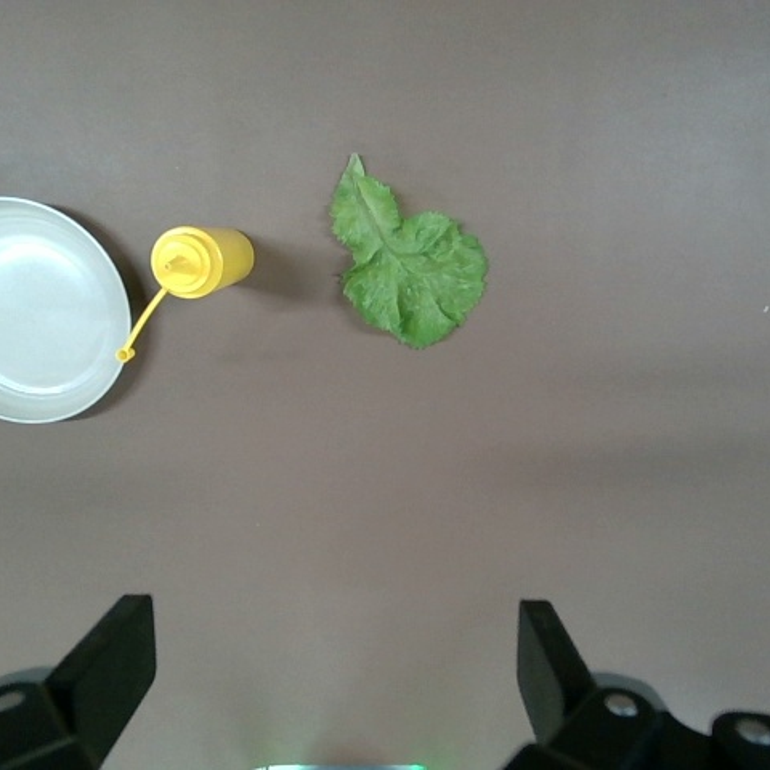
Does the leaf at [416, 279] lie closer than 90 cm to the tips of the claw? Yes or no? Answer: Yes.
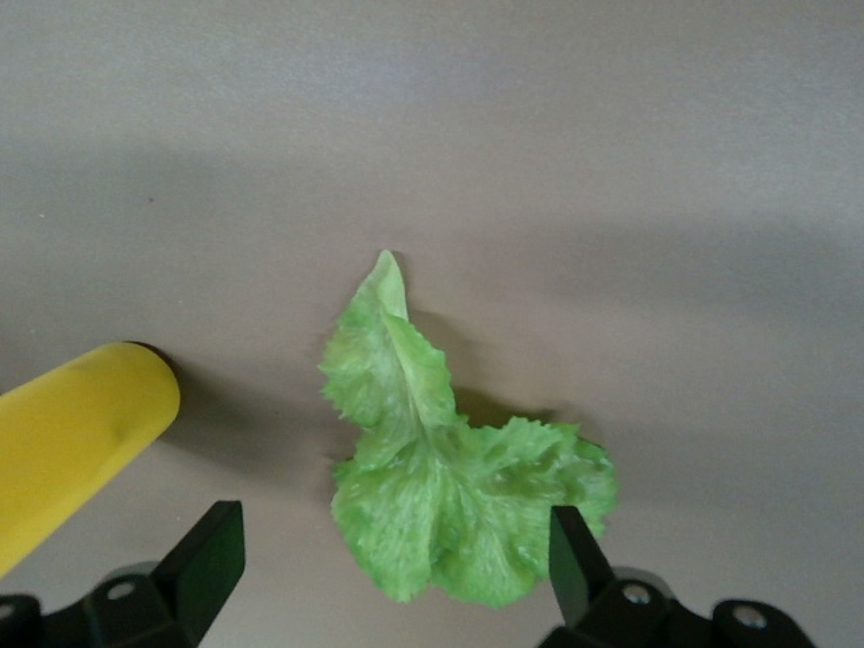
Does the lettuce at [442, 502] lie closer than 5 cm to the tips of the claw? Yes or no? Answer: No.
